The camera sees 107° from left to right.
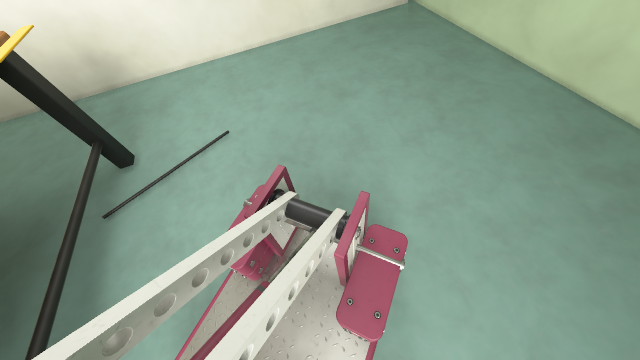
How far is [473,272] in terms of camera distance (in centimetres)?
97.2

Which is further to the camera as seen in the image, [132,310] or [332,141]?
[332,141]

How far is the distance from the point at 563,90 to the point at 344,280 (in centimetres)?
187.6

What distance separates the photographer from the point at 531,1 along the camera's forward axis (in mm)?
1528

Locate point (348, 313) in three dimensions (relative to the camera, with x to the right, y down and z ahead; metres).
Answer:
(0.071, 0.333, 0.594)

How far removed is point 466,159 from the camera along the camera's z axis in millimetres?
1289

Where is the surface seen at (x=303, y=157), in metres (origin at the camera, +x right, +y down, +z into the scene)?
(-0.099, -0.136, 1.434)

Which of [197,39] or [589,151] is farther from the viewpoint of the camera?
[197,39]

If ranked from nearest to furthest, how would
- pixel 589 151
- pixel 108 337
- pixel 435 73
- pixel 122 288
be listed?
pixel 108 337 < pixel 122 288 < pixel 589 151 < pixel 435 73

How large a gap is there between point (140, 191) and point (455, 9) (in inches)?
110.16

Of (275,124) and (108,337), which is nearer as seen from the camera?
(108,337)

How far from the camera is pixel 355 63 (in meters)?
1.949

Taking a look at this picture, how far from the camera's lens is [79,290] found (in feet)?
3.686

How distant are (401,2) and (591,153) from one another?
217.7cm

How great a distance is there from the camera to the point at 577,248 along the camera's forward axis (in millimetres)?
977

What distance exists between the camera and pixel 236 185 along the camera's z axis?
1.372 meters

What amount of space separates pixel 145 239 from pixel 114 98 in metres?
1.592

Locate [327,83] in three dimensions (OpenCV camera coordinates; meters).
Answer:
(0.058, -0.744, 1.836)

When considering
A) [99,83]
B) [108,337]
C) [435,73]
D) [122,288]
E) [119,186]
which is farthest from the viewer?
[99,83]

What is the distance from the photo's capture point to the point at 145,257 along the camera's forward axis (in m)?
1.181

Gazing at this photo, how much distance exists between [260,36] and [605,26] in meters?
2.366

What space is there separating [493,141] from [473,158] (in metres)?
0.182

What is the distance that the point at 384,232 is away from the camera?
2.301ft
